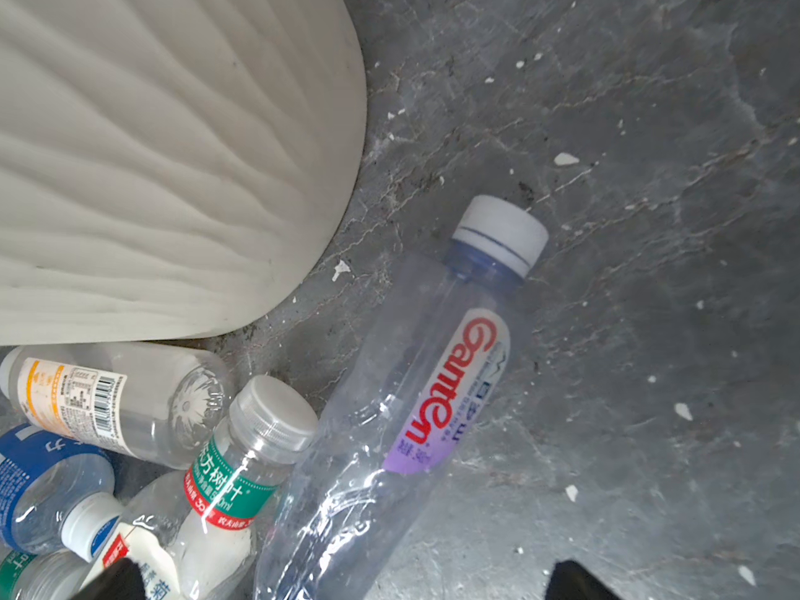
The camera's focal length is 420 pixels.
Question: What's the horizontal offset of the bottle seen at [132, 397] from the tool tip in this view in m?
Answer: Left: 0.10 m

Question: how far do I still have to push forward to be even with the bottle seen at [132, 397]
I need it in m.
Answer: Around 0.11 m

